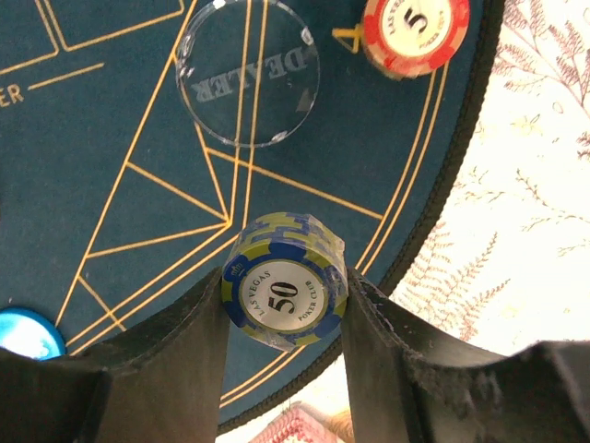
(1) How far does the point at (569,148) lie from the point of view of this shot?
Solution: 7.3 in.
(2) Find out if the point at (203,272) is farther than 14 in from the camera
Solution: No
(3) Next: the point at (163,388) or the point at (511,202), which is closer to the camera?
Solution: The point at (163,388) sits closer.
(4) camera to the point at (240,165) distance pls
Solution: Around 7.6 in.
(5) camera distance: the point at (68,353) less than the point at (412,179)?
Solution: No
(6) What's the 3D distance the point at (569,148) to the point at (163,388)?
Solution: That's roughly 7.9 in.
